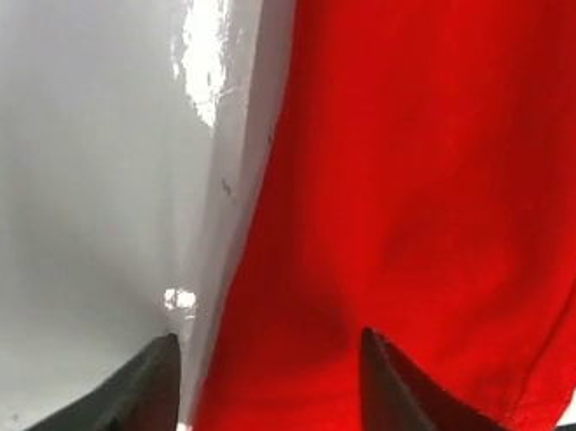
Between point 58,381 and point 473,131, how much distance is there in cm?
10.3

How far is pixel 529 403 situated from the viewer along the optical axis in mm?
177

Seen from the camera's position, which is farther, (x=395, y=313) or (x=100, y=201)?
(x=395, y=313)

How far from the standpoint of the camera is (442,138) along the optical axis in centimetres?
14.6

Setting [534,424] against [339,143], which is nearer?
[339,143]

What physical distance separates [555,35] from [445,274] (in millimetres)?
56

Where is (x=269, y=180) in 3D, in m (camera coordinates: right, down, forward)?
(-0.004, -0.007, 0.142)

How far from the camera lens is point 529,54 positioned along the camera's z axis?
0.485ft

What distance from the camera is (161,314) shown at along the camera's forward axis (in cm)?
14.5

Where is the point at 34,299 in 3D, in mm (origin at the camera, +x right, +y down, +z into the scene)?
(-50, 17, 133)

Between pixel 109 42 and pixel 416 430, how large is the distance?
0.269ft

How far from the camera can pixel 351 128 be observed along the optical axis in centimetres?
13.5

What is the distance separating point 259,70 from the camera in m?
0.133

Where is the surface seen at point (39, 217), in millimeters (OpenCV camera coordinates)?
(-47, 0, 127)

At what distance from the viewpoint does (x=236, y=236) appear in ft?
0.475

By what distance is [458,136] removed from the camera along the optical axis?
0.148 metres

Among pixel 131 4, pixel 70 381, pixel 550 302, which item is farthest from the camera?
pixel 550 302

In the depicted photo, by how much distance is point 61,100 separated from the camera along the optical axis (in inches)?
4.76

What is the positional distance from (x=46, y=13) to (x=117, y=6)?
12mm

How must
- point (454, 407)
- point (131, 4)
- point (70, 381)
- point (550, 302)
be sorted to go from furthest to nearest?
point (550, 302) > point (70, 381) > point (131, 4) > point (454, 407)

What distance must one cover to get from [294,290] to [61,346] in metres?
0.050

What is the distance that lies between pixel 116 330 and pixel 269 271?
1.37 inches

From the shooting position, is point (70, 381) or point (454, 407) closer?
point (454, 407)
